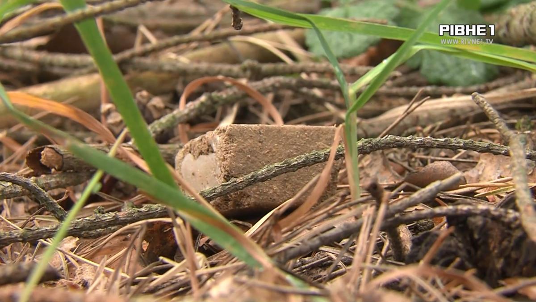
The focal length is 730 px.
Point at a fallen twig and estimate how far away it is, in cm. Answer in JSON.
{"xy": [357, 224], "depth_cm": 29.8}
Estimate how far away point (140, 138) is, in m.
0.284
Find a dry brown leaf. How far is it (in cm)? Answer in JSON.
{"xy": [62, 112], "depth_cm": 32.5}
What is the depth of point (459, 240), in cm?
29.8
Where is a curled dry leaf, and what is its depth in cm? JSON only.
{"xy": [434, 174], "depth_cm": 39.5}
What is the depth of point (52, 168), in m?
0.425
